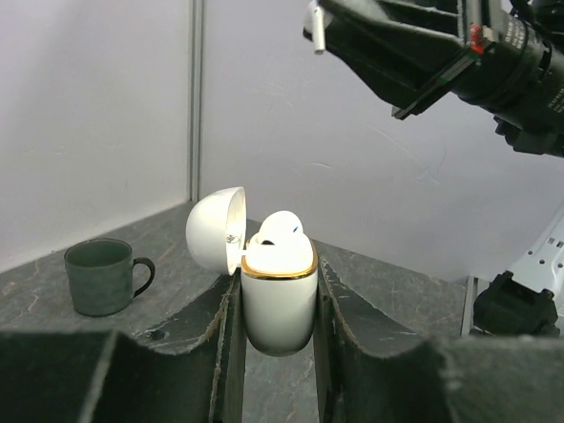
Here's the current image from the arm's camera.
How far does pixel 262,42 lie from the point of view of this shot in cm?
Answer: Approx. 84.8 centimeters
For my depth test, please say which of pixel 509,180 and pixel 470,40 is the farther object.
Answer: Pixel 509,180
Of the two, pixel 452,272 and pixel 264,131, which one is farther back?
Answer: Pixel 264,131
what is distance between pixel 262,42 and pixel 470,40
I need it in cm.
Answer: Approx. 72.3 centimeters
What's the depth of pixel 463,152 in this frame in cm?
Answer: Approx. 71.6 centimeters
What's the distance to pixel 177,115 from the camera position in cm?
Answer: Approx. 94.1 centimeters
